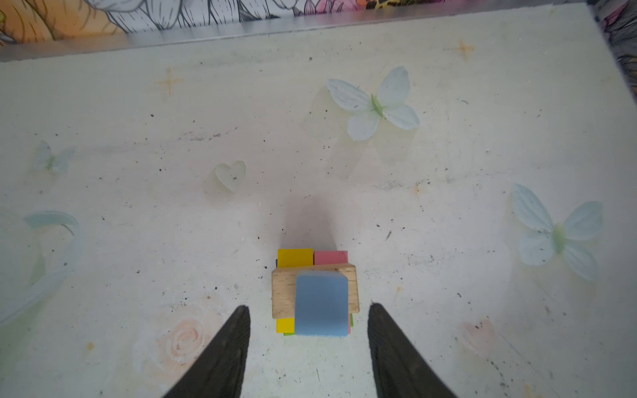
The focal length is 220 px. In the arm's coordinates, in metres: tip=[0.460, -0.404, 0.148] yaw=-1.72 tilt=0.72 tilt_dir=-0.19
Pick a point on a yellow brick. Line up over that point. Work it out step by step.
Yellow brick: pixel (293, 257)
Where the gripper would land: (307, 307)
Error right in the image ≈ -0.011 m
Error up in the image ≈ 0.024 m
Image right, in the arm's axes = (cos(yaw), sin(yaw)) = (cos(-1.72), sin(-1.72)) = (-0.149, -0.989)
Image up, in the arm's axes = (-sin(yaw), cos(yaw)) = (0.989, -0.149)
Move = error right * image right + error up * image up = -0.011 * (-0.149, -0.989) + 0.024 * (0.989, -0.149) = (0.025, 0.007) m
Target = tip + move = (0.460, -0.404) + (0.025, 0.007) = (0.485, -0.397) m
Distance to move = sqrt(0.025^2 + 0.007^2) = 0.026 m
Lined up already (within 0.02 m)? 0.026 >= 0.02, so no
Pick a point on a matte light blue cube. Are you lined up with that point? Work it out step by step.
Matte light blue cube: pixel (321, 308)
Where the gripper would land: (307, 307)
Error right in the image ≈ 0.007 m
Error up in the image ≈ -0.001 m
Image right, in the arm's axes = (cos(yaw), sin(yaw)) = (cos(-1.72), sin(-1.72)) = (-0.149, -0.989)
Image up, in the arm's axes = (-sin(yaw), cos(yaw)) = (0.989, -0.149)
Move = error right * image right + error up * image up = 0.007 * (-0.149, -0.989) + (-0.001) * (0.989, -0.149) = (-0.002, -0.007) m
Target = tip + move = (0.460, -0.404) + (-0.002, -0.007) = (0.458, -0.411) m
Distance to move = sqrt((-0.002)^2 + (-0.007)^2) = 0.007 m
Lined up (within 0.02 m)? 0.007 < 0.02, so yes
